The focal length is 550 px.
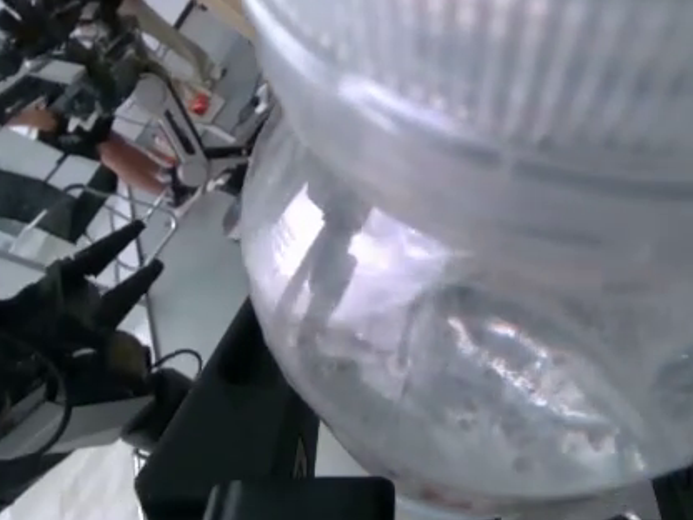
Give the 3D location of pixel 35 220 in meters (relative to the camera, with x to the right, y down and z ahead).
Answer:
(-1.520, -0.197, 2.871)

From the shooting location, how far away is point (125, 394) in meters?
0.547

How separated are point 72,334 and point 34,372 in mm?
42

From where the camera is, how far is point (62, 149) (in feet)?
9.013

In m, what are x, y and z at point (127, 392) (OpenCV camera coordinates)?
(-0.206, 0.126, 0.548)

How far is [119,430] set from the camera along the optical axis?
0.556 metres

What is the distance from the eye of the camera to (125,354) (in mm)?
555

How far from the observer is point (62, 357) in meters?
0.511

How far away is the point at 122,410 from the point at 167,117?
1552 mm

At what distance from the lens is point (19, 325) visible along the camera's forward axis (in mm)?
499

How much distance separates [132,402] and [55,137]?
8.178 ft

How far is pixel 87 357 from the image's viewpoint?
1.715 ft

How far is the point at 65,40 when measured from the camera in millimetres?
1564

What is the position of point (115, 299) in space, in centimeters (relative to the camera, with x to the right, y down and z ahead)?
(-22.1, 3.7, 55.6)

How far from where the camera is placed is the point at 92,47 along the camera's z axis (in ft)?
5.356
